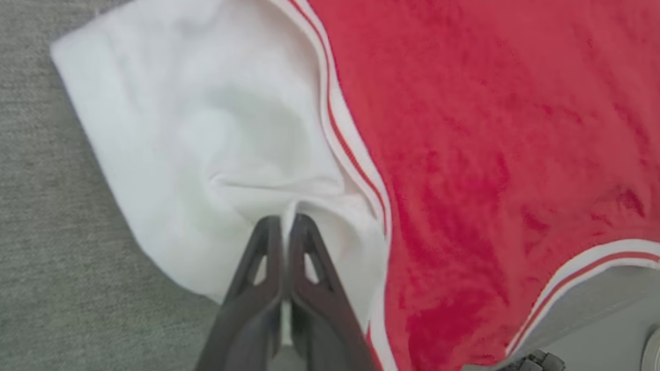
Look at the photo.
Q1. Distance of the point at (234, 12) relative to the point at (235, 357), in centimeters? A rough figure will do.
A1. around 10 centimeters

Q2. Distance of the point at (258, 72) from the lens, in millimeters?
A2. around 122 millimeters

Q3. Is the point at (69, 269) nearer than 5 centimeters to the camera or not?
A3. no

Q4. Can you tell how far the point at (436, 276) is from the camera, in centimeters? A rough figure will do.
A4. around 17 centimeters

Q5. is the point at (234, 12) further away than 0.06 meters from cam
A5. yes

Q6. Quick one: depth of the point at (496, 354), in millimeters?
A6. around 180 millimeters

